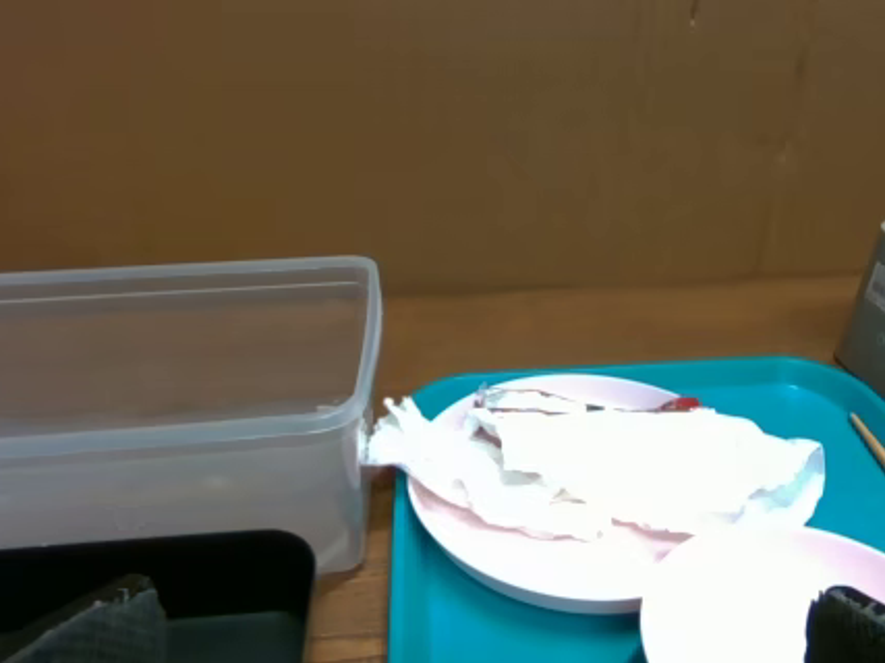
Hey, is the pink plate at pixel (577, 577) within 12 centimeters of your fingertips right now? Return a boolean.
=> False
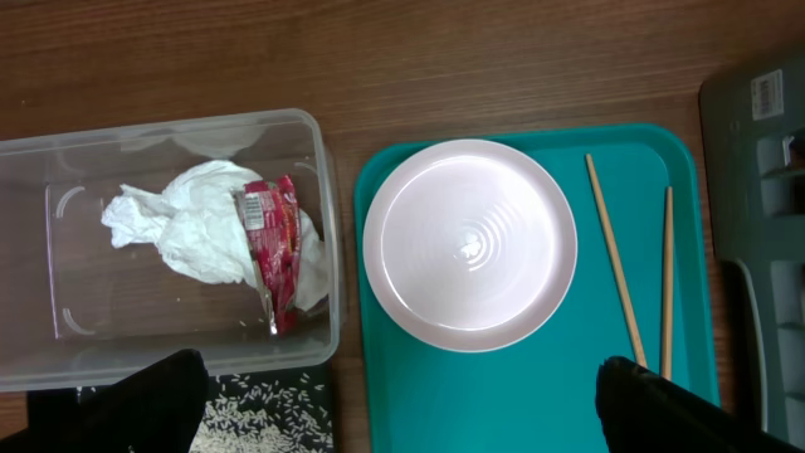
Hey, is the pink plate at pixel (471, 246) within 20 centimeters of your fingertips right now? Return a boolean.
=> False
